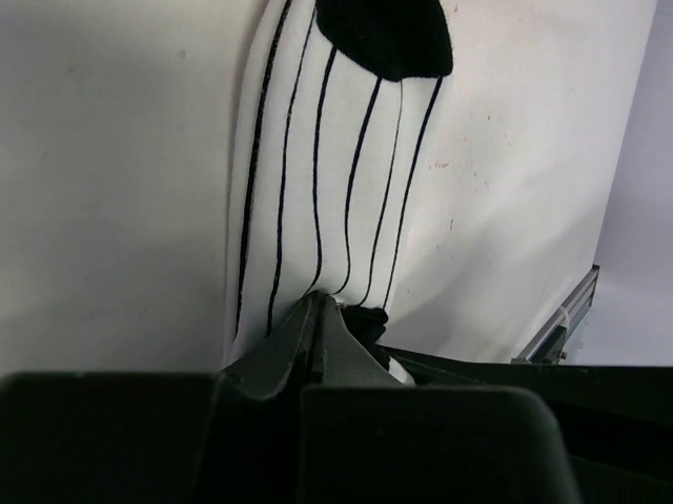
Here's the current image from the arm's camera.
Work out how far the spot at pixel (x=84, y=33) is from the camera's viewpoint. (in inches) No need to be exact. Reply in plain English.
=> The photo places the spot at pixel (x=84, y=33) at a depth of 3 in.
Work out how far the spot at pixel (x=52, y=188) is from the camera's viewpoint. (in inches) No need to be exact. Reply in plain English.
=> The photo places the spot at pixel (x=52, y=188) at a depth of 3 in.
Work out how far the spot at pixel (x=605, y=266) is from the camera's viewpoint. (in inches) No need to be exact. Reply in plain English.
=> The photo places the spot at pixel (x=605, y=266) at a depth of 25 in.
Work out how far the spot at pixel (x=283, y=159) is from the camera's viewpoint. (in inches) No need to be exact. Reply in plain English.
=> The photo places the spot at pixel (x=283, y=159) at a depth of 5 in.
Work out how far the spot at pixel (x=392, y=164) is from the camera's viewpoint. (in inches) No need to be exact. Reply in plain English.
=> The photo places the spot at pixel (x=392, y=164) at a depth of 6 in.
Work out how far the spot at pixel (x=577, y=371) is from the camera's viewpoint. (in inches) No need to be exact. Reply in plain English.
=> The photo places the spot at pixel (x=577, y=371) at a depth of 6 in.
